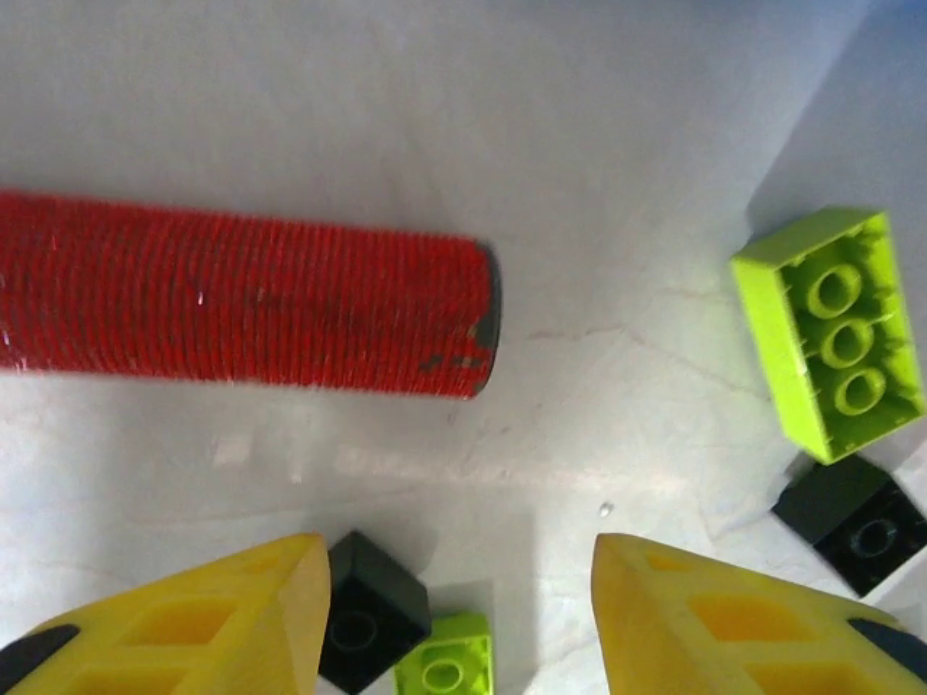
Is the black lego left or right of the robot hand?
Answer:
left
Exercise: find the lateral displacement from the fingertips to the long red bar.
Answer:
left by 42mm
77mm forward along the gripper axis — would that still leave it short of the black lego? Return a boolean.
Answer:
false
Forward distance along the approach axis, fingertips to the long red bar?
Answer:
approx. 37mm
